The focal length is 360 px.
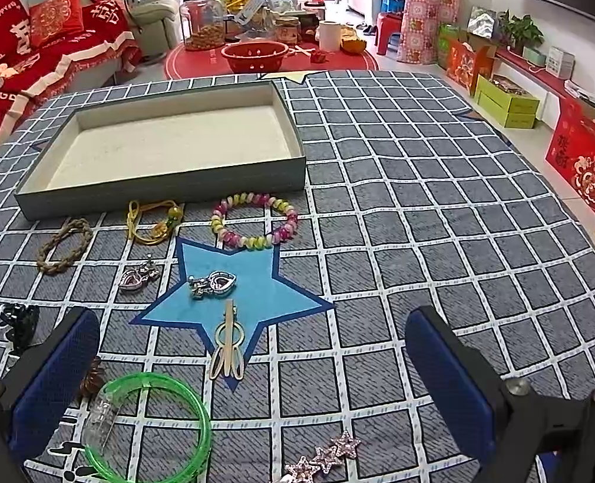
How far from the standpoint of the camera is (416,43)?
2.262 meters

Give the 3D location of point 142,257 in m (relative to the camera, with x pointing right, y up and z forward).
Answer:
(-0.123, -0.014, 0.272)

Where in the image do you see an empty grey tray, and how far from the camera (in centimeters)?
[165,191], 30.6 centimeters

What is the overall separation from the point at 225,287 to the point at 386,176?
7.91 inches

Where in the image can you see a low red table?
(349, 62)

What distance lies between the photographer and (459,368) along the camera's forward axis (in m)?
0.078

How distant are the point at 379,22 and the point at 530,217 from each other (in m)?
2.750

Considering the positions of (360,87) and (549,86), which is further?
(549,86)

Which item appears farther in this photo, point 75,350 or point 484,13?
point 484,13

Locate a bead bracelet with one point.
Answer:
[254,220]

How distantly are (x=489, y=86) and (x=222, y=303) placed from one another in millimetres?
2071

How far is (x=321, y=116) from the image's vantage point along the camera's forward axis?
0.456m

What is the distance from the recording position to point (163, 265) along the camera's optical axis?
0.267 m

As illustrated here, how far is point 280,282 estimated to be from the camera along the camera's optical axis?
0.259m

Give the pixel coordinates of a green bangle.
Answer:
(146, 432)

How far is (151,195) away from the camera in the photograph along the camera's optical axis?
0.306 meters

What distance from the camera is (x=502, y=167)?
37.2 centimetres

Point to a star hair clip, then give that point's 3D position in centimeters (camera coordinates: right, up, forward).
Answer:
(307, 467), at (0.9, -11.7, 16.0)

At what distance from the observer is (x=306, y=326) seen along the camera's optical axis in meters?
0.234

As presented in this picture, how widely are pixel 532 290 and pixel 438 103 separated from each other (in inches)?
14.10

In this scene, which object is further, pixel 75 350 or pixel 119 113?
pixel 119 113

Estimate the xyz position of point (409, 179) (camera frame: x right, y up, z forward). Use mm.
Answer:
(115, 61, 352)
